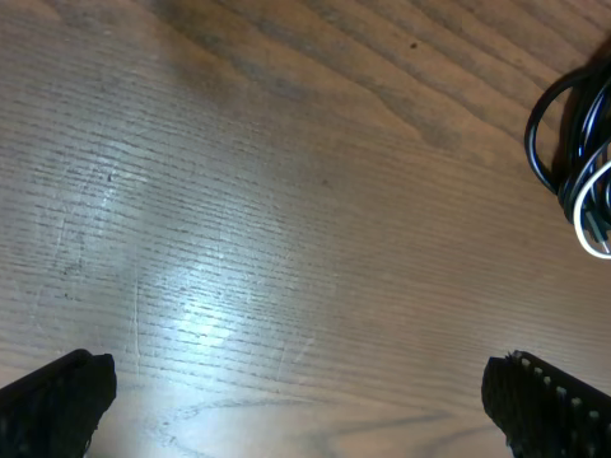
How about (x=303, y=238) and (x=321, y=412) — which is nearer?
(x=303, y=238)

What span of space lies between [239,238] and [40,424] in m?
0.14

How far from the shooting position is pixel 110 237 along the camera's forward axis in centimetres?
19.6

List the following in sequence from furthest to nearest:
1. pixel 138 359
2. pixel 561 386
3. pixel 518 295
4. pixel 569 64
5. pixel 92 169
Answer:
pixel 518 295
pixel 138 359
pixel 569 64
pixel 92 169
pixel 561 386

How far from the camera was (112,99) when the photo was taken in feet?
0.55

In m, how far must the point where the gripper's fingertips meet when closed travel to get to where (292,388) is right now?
0.18

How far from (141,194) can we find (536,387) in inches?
6.63

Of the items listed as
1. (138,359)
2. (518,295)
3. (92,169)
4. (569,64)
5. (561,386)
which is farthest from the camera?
(518,295)

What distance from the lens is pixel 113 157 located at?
0.18 m

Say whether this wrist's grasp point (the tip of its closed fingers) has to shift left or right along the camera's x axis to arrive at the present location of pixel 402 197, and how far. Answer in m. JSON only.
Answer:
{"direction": "right", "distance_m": 0.052}

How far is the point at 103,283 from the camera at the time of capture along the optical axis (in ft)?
0.67

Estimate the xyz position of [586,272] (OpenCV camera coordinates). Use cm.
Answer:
(18.3, 2.9, 26.9)

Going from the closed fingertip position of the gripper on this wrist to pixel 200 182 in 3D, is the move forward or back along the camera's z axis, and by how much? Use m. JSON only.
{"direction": "forward", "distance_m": 0.097}

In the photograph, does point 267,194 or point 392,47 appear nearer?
point 392,47

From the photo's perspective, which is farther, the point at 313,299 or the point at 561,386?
the point at 313,299

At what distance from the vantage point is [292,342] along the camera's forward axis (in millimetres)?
247

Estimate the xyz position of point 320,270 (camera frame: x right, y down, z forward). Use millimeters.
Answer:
(8, 23, 227)

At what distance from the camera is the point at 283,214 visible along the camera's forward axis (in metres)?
0.21

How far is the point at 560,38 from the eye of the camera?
0.19 metres

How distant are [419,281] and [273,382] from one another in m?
0.11

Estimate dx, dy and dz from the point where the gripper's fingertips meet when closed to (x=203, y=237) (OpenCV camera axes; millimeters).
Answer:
(-49, -30, 110)

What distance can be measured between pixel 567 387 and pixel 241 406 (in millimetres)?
224

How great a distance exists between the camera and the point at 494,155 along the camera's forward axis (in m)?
0.22

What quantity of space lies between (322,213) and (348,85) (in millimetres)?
63

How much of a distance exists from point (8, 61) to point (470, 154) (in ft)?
0.68

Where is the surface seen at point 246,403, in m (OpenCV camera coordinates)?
(-0.038, 0.112, 0.262)

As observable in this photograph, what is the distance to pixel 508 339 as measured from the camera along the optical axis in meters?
0.28
